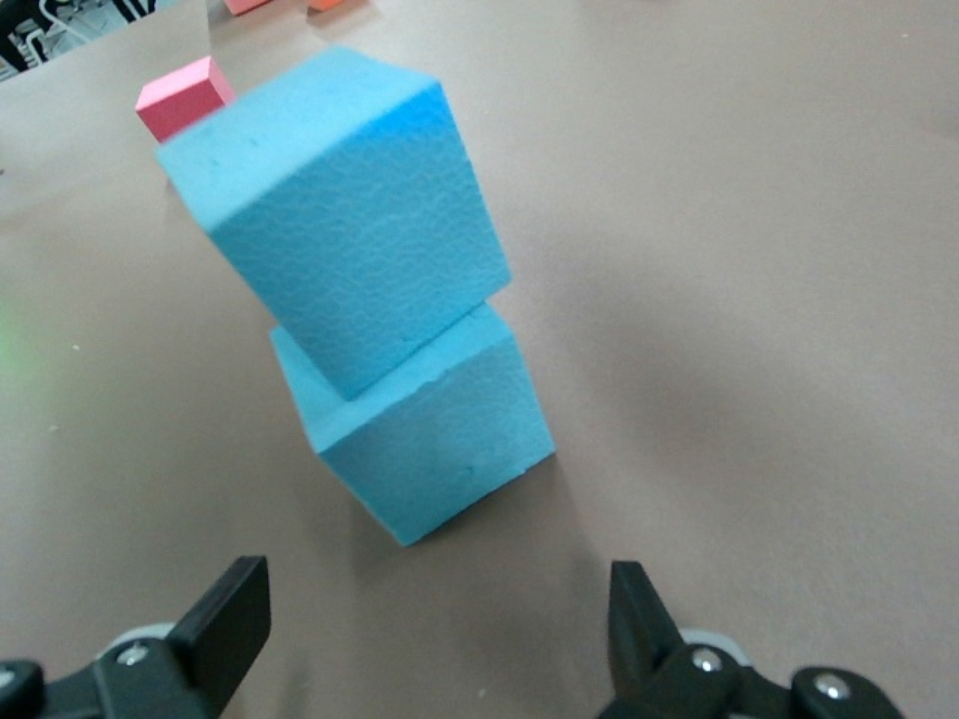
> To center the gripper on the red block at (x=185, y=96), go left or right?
left
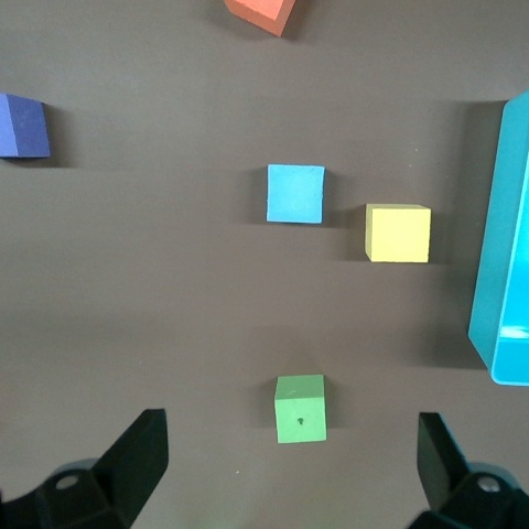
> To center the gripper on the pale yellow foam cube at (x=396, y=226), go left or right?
right
